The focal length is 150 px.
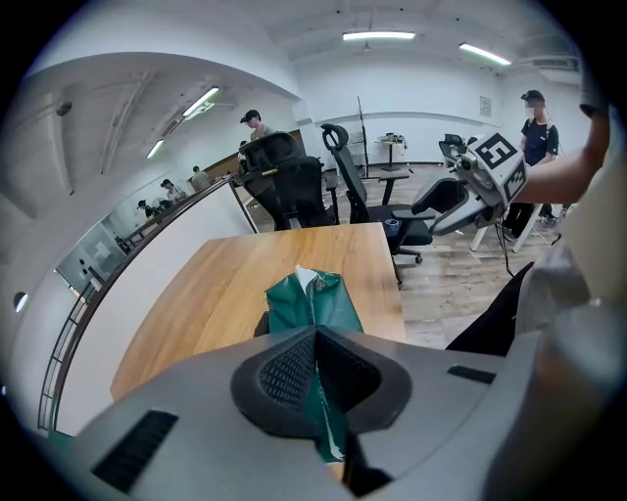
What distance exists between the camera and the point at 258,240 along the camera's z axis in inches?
26.73

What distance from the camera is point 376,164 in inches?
136.71

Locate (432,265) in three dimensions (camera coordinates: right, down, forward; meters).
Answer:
(1.108, 0.141, 1.157)

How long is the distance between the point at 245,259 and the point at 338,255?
38.4 cm

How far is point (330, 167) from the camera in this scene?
3.723 m

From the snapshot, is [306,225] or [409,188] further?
[409,188]

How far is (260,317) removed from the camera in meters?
0.371

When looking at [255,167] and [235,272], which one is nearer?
[235,272]

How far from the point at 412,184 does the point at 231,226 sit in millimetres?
3125

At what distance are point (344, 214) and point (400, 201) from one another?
0.971 meters

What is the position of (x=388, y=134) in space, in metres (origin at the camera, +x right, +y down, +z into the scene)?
(1.786, -2.790, 2.766)

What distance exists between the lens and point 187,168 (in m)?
4.130

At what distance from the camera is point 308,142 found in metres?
3.365

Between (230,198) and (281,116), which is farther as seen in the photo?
(281,116)

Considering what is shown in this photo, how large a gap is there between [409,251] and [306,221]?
97.4cm

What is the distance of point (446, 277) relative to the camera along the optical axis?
1.033 metres

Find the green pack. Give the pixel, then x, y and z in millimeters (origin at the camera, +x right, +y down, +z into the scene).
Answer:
[316,297], at (3, 43, 130)

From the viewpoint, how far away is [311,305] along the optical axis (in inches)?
4.91
